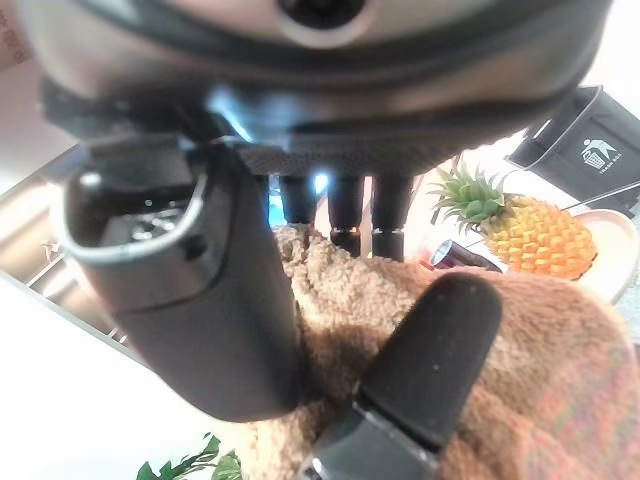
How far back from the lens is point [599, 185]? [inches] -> 28.0 in
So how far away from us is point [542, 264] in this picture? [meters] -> 0.355 m
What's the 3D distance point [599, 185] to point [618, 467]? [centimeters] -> 90.5 cm
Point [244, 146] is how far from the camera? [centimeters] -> 6.0 cm
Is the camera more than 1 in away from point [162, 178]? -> Yes
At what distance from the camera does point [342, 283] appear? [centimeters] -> 9.4 cm
